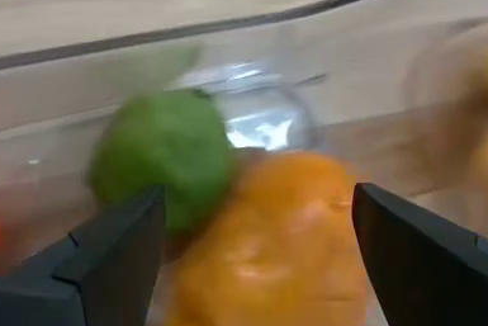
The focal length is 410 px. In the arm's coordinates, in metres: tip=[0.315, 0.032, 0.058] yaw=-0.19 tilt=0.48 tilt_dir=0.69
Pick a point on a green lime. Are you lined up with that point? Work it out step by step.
Green lime: pixel (162, 156)
Going straight down, the gripper lands at: (239, 195)
Gap right in the image ≈ -0.024 m
Gap up in the image ≈ 0.013 m
Image right, in the arm's axes = (cos(yaw), sin(yaw)) = (cos(-0.19), sin(-0.19)) = (0.982, -0.189)
Image up, in the arm's axes = (-sin(yaw), cos(yaw)) = (0.189, 0.982)
Move = gap right × image right + gap up × image up = -0.024 × (0.982, -0.189) + 0.013 × (0.189, 0.982) = (-0.021, 0.017) m
New position = tip + move = (0.315, 0.032) + (-0.021, 0.017) = (0.294, 0.049) m
Length of the move = √((-0.021)² + 0.017²) = 0.027 m
Lined up (within 0.02 m)? 0.027 ≥ 0.02, so no
